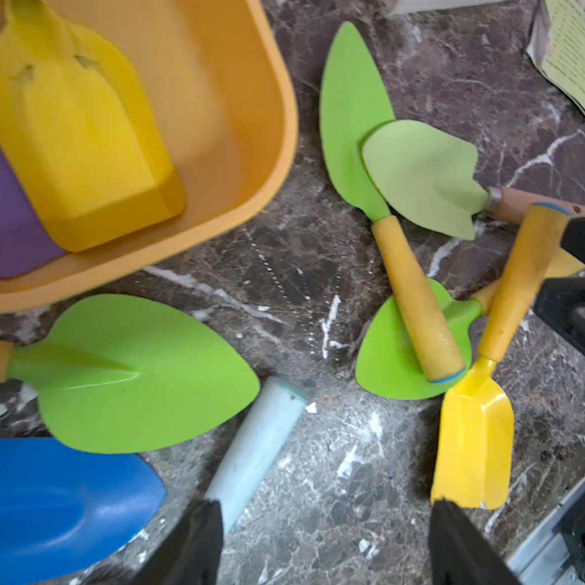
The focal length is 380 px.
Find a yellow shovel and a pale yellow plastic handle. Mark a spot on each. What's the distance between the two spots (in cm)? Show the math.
Yellow shovel: at (60, 93), depth ~ 16.1 cm
Pale yellow plastic handle: at (422, 315), depth ~ 23.0 cm
Offset across the image ~ 19.3 cm
Depth offset = 23.0 - 16.1 = 6.9 cm
Total distance = sqrt(offset across the image**2 + depth offset**2) = sqrt(19.3**2 + 6.9**2) = 20.5 cm
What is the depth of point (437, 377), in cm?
22.8
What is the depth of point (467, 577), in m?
0.074
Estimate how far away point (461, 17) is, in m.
0.296
